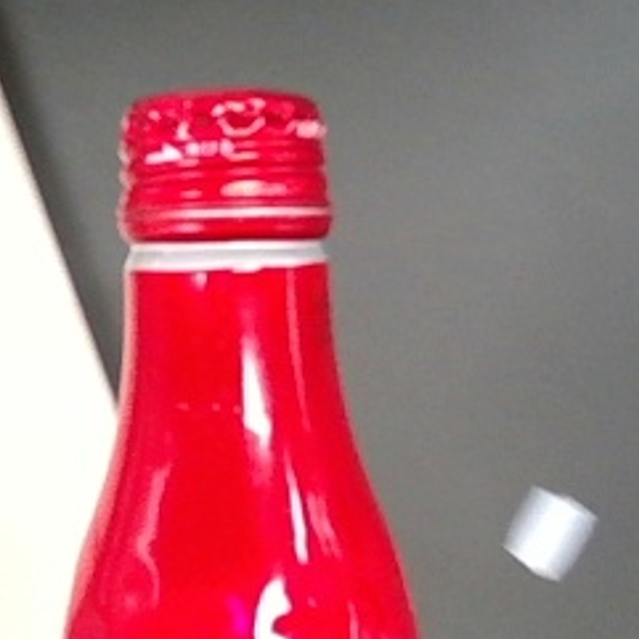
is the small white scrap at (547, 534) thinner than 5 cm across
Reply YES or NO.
YES.
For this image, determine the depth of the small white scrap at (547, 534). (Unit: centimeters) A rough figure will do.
39 cm.
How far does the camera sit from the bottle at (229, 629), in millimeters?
125 mm.
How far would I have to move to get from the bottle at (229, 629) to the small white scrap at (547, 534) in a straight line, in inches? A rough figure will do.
11 in.
